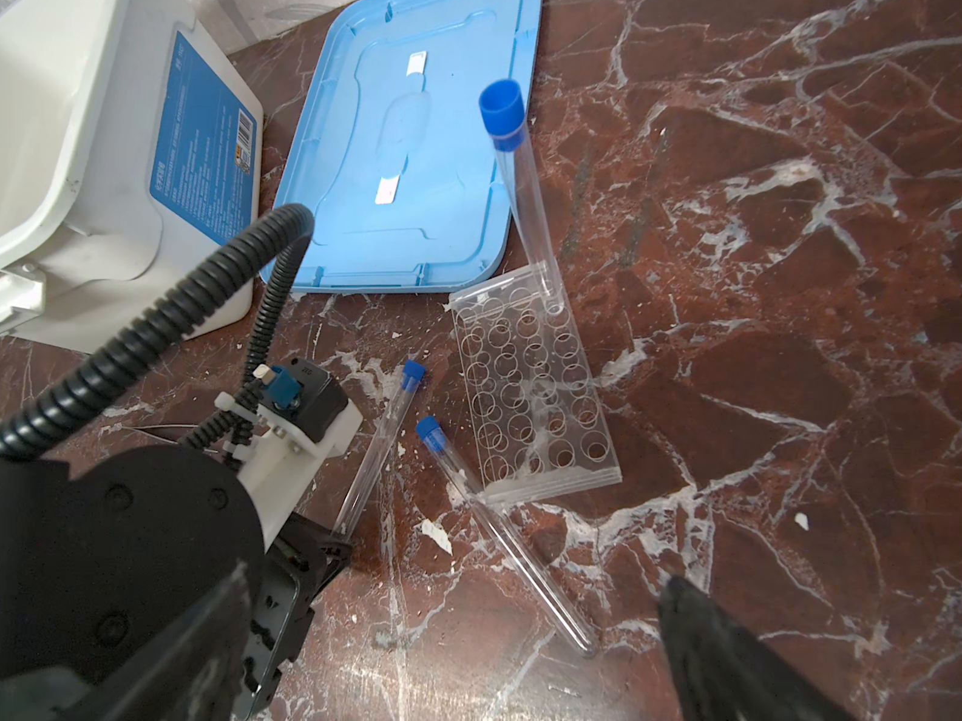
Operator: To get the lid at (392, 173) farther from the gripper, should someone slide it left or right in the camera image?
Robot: left
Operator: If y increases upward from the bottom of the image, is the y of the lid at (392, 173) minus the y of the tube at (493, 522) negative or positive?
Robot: positive
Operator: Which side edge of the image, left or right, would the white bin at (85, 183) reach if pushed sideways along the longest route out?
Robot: right
